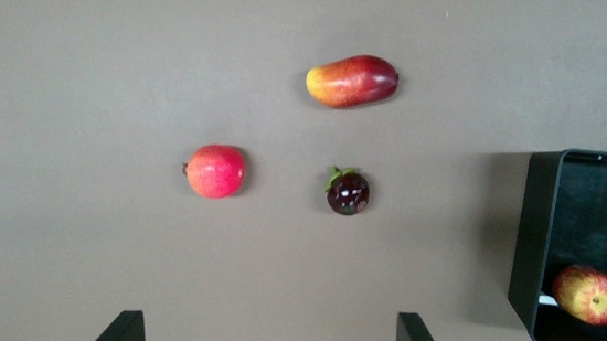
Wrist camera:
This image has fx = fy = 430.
[request] how long the mango-like fruit at (358, 80) in real life
I need it in millimeters. No need to be exact.
[reply] 116
[request] open gripper how much for the round fruit at (349, 189) (millimeters)? No need to be exact.
[reply] 59
[request] What width must the gripper clear to close on the mango-like fruit at (358, 80) (millimeters)? No need to be exact.
[reply] 61
[request] Tell me how far into the scene the red apple at (588, 294) sits, measured from the camera. I need it in millimeters. No need to be exact.
[reply] 541
